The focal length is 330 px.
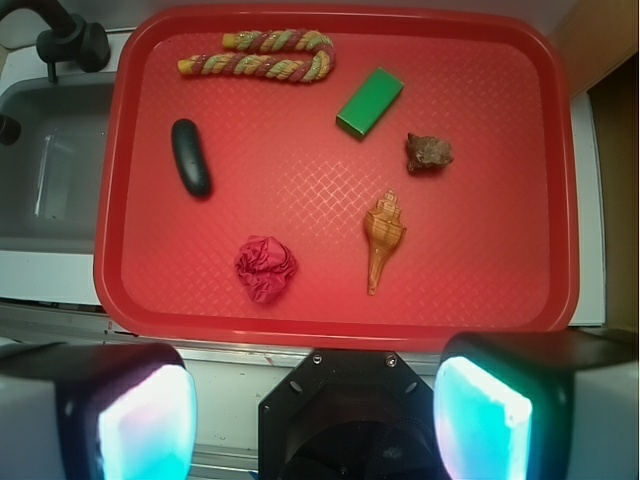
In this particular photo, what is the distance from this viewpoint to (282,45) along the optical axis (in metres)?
0.30

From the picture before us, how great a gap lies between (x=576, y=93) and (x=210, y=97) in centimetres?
34.8

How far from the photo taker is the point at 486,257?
0.29 m

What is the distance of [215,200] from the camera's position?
0.30m

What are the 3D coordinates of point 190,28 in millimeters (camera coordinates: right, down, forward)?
(-112, -213, 311)

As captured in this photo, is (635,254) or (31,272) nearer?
(635,254)

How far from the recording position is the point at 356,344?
27.4 cm

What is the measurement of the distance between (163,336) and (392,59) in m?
0.33

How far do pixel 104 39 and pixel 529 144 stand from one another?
0.43 metres

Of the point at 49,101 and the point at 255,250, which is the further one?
the point at 49,101

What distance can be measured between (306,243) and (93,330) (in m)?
0.21

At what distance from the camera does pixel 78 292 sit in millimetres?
301

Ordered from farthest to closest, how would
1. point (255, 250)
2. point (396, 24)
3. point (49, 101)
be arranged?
point (49, 101)
point (396, 24)
point (255, 250)

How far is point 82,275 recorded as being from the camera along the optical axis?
30.3 cm

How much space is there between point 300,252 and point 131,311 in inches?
6.25

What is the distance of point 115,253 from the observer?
29.4 centimetres

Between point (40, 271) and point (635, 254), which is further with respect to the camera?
point (40, 271)

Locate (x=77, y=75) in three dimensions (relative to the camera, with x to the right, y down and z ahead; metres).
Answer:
(-0.239, -0.179, 0.325)

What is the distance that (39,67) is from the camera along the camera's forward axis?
33.4 centimetres

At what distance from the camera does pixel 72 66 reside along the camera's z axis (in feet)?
1.07

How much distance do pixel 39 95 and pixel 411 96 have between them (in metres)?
0.40

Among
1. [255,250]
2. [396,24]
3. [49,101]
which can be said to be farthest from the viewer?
[49,101]

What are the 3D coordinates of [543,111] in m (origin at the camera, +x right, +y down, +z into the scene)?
(0.228, -0.127, 0.295)
